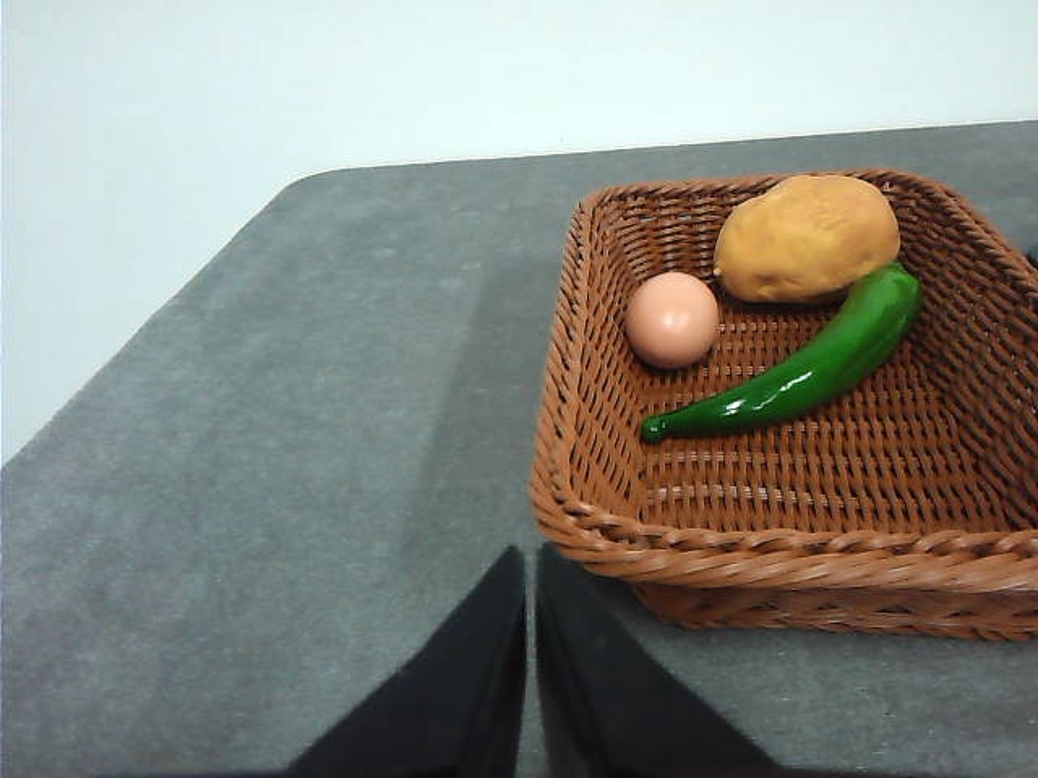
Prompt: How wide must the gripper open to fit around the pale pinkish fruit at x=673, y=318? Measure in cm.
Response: The pale pinkish fruit at x=673, y=318: about 4.4 centimeters.

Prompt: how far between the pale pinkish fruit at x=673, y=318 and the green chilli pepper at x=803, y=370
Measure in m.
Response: I get 0.060 meters.

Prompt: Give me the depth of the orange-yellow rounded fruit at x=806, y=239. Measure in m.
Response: Looks like 0.352 meters.

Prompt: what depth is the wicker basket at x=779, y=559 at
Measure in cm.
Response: The camera is 19.0 centimeters from the wicker basket at x=779, y=559.

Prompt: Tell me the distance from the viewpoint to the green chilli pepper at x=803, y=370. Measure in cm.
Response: Looks like 30.5 centimeters.

